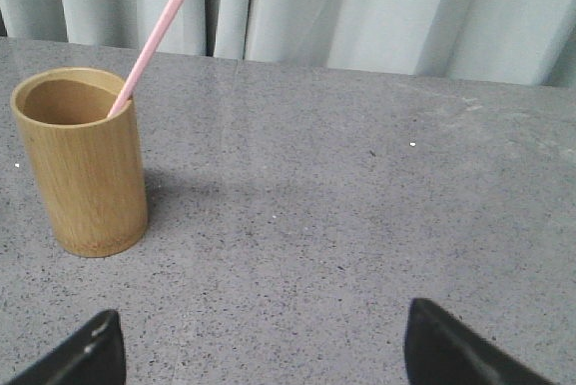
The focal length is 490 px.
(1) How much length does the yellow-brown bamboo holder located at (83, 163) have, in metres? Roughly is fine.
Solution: 0.15 m
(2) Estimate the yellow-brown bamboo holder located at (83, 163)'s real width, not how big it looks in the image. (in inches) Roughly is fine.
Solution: 3 in
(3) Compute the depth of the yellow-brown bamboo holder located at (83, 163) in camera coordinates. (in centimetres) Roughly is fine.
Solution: 33 cm
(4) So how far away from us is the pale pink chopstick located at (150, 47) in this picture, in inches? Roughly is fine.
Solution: 13 in
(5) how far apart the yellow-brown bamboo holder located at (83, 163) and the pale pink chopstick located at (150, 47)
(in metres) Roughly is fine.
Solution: 0.09 m
